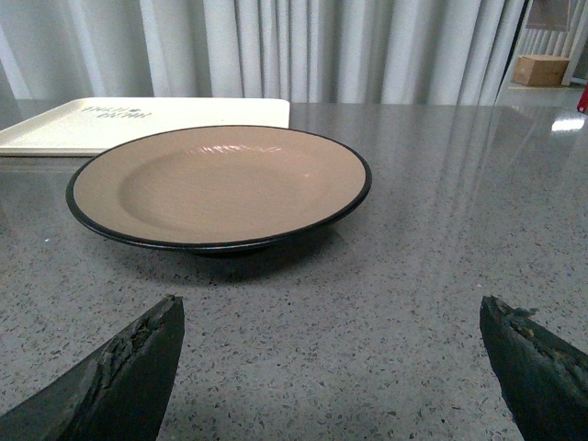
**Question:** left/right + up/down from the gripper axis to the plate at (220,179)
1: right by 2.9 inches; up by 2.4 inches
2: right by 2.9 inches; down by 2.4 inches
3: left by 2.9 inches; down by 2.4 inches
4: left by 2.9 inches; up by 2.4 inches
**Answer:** 3

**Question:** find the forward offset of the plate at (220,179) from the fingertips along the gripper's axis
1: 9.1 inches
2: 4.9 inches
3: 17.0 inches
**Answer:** 1

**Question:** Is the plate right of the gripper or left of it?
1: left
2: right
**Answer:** 1

